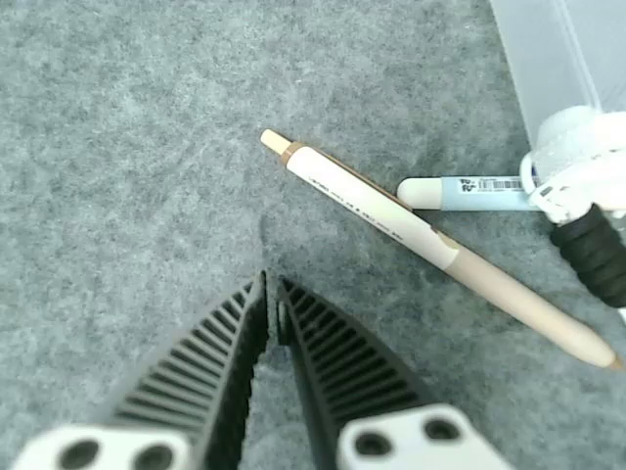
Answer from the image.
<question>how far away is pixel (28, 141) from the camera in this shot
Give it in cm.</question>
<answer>The z-distance from the camera to pixel (28, 141) is 17.5 cm.</answer>
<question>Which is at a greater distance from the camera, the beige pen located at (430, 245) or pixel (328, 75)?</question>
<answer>Comparing how far the beige pen located at (430, 245) and pixel (328, 75) are from the camera, the farther is pixel (328, 75).</answer>
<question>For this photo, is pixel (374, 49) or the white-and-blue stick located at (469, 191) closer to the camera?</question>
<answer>Comparing pixel (374, 49) and the white-and-blue stick located at (469, 191), the smaller distance from the camera belongs to the white-and-blue stick located at (469, 191).</answer>
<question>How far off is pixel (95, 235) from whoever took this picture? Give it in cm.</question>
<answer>From the viewpoint of this photo, pixel (95, 235) is 16.8 cm away.</answer>
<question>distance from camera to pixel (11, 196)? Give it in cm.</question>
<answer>Looking through the camera, pixel (11, 196) is about 17.0 cm away.</answer>
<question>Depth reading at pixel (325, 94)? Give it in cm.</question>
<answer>Pixel (325, 94) has a depth from the camera of 19.4 cm.</answer>
